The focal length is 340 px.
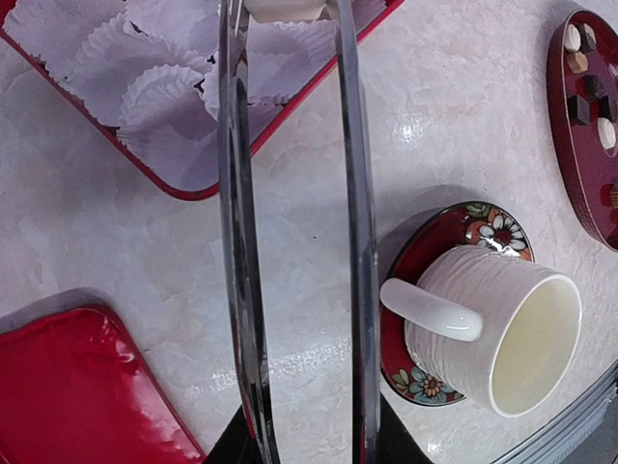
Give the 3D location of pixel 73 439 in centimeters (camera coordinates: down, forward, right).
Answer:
(15.0, 17.5, -17.2)

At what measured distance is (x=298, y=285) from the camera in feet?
0.693

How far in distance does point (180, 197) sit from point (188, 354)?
11.0 cm

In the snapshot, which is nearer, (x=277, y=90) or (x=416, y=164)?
(x=277, y=90)

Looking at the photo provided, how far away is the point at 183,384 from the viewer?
7.74 inches

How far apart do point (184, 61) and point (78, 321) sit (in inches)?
6.42

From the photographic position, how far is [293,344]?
214mm

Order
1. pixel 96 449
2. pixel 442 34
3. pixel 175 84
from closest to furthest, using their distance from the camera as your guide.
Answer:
pixel 175 84 → pixel 96 449 → pixel 442 34

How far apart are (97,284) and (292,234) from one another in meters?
0.125

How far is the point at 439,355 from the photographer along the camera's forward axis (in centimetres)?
18.4

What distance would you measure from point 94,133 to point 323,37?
156mm

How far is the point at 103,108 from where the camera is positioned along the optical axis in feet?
0.459

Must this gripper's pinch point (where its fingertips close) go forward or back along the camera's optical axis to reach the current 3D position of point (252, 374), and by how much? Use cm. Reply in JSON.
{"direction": "back", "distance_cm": 2.4}

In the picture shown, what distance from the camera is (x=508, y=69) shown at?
0.245 m

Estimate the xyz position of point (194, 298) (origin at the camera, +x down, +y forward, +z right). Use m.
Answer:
(0.039, 0.195, -0.069)

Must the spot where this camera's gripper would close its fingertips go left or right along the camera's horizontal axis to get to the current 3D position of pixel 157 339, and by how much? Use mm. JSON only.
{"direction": "left", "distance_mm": 95}

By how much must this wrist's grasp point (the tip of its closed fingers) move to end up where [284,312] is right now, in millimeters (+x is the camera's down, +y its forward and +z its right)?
(-1, 116, -17)

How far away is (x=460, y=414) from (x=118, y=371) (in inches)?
11.18

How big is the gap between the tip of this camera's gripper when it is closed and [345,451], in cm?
18.9

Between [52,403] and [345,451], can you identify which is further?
[345,451]

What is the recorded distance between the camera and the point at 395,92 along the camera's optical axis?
8.54 inches

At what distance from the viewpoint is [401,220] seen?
0.226 m

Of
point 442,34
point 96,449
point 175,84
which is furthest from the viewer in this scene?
point 442,34

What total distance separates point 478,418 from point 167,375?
11.13 inches

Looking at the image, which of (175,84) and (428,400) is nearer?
(175,84)

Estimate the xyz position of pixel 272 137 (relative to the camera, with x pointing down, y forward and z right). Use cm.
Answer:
(-5.7, 19.8, -2.2)

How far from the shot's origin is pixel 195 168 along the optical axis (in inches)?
7.17
